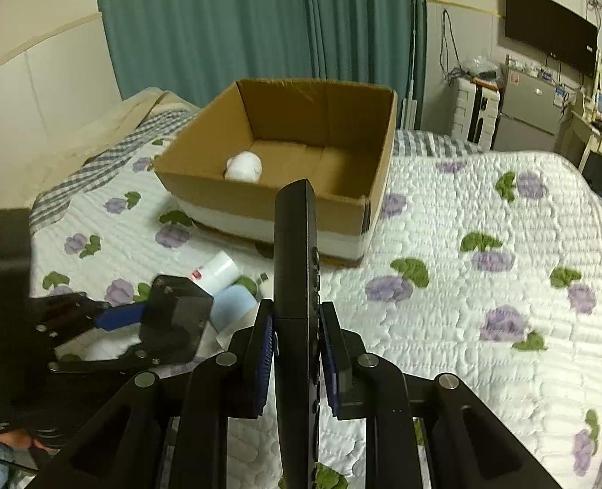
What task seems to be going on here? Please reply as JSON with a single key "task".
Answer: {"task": "picking up items and putting them in a box"}
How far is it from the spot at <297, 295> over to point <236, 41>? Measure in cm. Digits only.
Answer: 164.3
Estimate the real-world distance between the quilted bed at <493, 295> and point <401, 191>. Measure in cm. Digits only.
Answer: 17.7
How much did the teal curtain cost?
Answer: I can't tell the curtain's price from a photo.
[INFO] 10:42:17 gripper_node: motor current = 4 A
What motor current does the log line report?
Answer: 4 A
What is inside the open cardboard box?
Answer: A round white object
